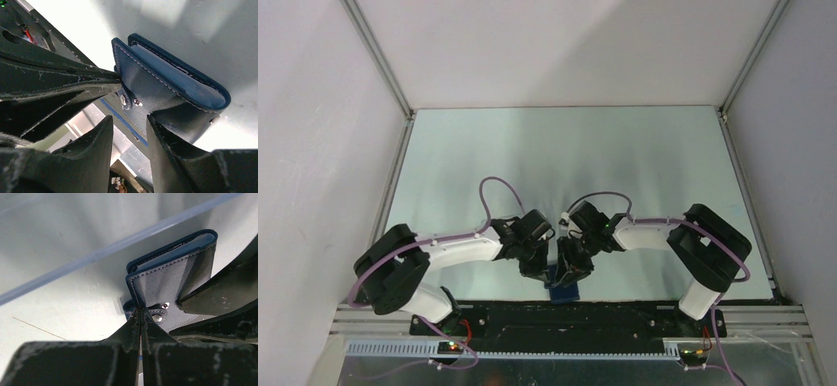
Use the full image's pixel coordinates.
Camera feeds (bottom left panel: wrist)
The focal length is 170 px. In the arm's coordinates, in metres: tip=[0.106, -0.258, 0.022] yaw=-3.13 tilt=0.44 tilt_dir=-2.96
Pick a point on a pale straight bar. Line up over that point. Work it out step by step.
Pale straight bar: at (93, 257)
Going straight down, the gripper lands at: (136, 303)
Gap right in the image ~ -0.026 m
Gap up in the image ~ 0.056 m
Image right, in the arm's axes = (cos(yaw), sin(yaw)) = (cos(-3.13), sin(-3.13)) = (-1.000, -0.012)
Image up, in the arm's axes = (-sin(yaw), cos(yaw)) = (0.012, -1.000)
Move = gap right * image right + gap up * image up = -0.026 * (-1.000, -0.012) + 0.056 * (0.012, -1.000) = (0.027, -0.056) m
New position = tip + move = (0.106, -0.258) + (0.027, -0.056) = (0.133, -0.314) m
Distance to move = sqrt(0.027**2 + (-0.056)**2) = 0.062 m
Already lined up (within 0.02 m)? 0.062 >= 0.02, so no
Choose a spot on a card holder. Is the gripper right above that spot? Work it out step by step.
Card holder: at (172, 269)
Going straight down, the gripper lands at: (136, 303)
Gap right in the image ~ 0.026 m
Gap up in the image ~ 0.037 m
Image right, in the arm's axes = (cos(yaw), sin(yaw)) = (cos(-3.13), sin(-3.13)) = (-1.000, -0.012)
Image up, in the arm's axes = (-sin(yaw), cos(yaw)) = (0.012, -1.000)
Move = gap right * image right + gap up * image up = 0.026 * (-1.000, -0.012) + 0.037 * (0.012, -1.000) = (-0.026, -0.037) m
New position = tip + move = (0.106, -0.258) + (-0.026, -0.037) = (0.080, -0.295) m
Distance to move = sqrt((-0.026)**2 + (-0.037)**2) = 0.045 m
Lined up (within 0.02 m)? 0.045 >= 0.02, so no
